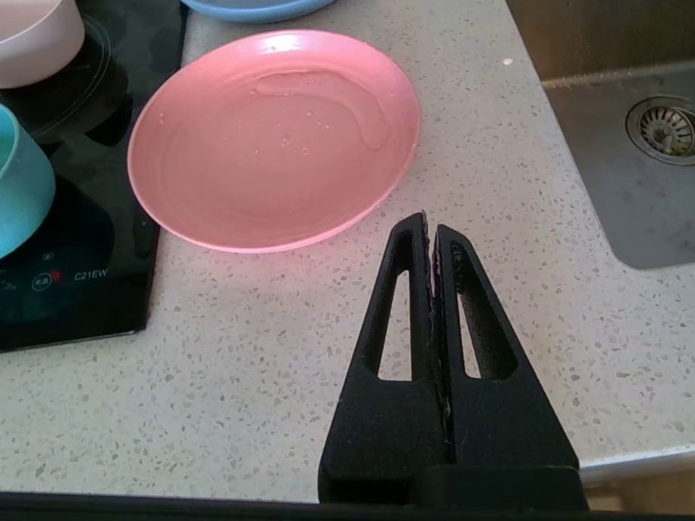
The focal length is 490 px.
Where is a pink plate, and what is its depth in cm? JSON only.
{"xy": [274, 138], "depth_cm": 37.0}
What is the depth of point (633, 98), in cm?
65.4
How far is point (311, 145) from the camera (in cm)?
36.3
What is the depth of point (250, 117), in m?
0.382
